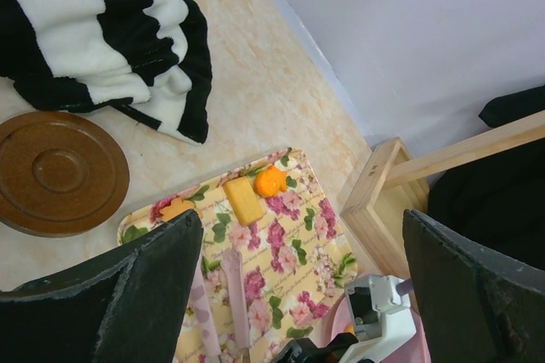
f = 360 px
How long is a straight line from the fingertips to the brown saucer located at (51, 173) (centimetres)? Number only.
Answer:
25.3
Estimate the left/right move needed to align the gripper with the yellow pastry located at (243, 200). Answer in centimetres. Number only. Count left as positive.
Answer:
6.7
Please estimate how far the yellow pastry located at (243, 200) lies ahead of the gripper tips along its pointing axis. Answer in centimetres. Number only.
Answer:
16.0
